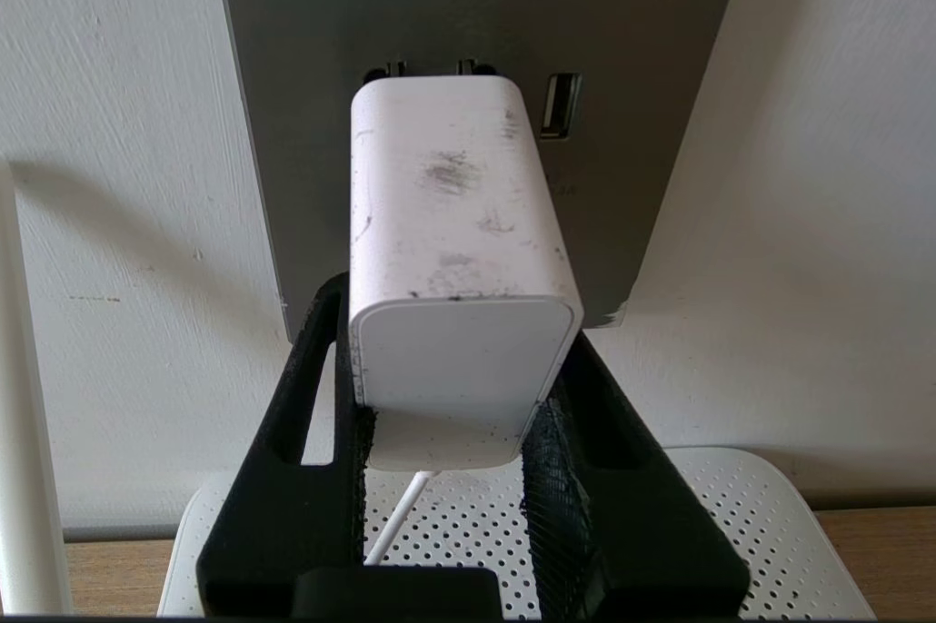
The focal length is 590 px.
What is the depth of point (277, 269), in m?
0.138
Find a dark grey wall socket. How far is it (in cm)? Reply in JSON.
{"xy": [599, 43], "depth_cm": 10.4}
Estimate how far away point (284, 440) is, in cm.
8.5
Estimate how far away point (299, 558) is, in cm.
6.9
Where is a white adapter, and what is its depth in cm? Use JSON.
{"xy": [466, 303], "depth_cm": 7.8}
